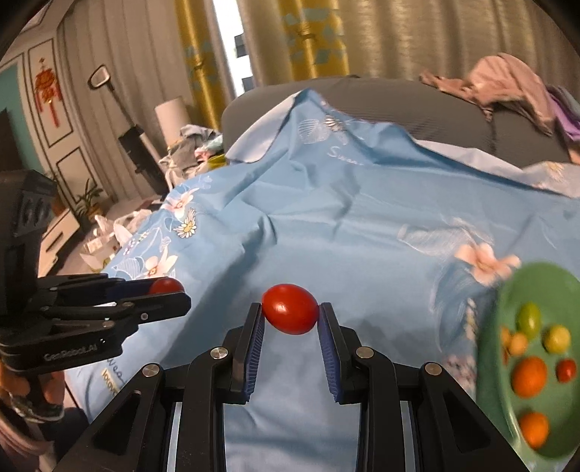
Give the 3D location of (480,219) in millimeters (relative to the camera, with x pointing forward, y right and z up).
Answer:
(282, 310, 33)

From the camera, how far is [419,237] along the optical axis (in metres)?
0.260

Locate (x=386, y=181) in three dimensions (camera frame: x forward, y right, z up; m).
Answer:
(0.422, 0.189, 0.109)

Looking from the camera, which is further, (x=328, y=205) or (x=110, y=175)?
(x=110, y=175)

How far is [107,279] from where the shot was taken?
14.4 cm

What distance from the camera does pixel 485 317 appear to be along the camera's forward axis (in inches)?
6.03

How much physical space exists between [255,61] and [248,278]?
932 mm

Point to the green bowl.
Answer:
(502, 319)

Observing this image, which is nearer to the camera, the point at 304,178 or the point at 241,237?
the point at 241,237

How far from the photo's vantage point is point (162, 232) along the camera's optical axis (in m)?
0.398

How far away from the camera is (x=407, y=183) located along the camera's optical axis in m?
0.410

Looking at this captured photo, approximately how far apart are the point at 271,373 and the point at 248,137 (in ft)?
1.897

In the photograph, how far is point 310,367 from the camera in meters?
0.192

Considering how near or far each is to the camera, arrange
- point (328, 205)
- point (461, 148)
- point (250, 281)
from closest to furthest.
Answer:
point (250, 281) → point (328, 205) → point (461, 148)

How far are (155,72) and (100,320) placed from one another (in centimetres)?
149.0

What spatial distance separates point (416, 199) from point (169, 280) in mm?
388

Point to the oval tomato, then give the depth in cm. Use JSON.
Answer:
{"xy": [290, 308], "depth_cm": 10.6}

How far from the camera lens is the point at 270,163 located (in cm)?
53.0

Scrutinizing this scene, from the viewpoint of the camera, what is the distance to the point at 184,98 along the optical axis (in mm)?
1034
